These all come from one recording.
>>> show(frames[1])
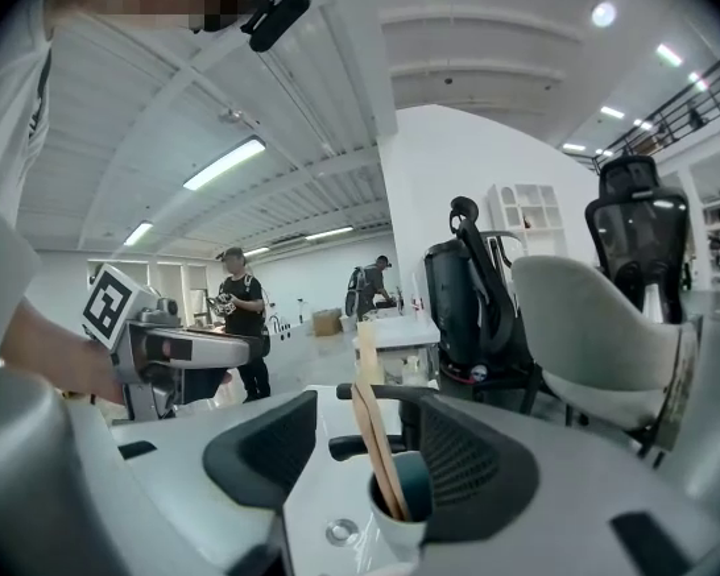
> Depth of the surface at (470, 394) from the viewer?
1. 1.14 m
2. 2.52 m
1.
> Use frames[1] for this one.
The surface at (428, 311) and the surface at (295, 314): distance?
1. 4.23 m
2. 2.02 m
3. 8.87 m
1.
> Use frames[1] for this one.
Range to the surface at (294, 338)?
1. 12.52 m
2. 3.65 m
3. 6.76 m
2.
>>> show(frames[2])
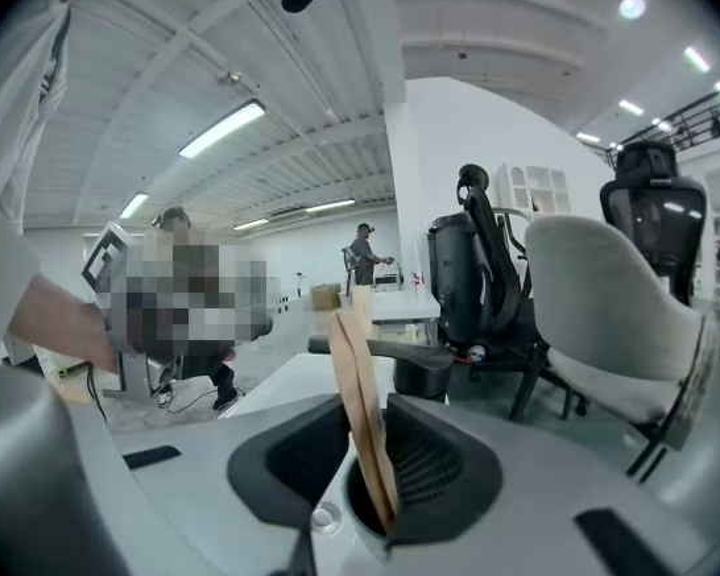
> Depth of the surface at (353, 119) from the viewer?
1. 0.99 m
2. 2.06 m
2.
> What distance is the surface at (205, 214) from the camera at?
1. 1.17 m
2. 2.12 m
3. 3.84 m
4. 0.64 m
3.
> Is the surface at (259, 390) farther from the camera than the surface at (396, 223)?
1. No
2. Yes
1.
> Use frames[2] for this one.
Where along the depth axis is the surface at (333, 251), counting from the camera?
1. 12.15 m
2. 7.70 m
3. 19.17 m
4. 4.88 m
4.
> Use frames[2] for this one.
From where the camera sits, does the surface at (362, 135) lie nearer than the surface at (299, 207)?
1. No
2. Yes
2.
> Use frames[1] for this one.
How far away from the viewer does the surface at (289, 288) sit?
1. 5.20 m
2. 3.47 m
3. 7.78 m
1.
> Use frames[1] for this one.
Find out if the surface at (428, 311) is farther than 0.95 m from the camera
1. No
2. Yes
2.
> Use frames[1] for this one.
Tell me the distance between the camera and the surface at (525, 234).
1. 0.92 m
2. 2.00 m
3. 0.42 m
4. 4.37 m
2.
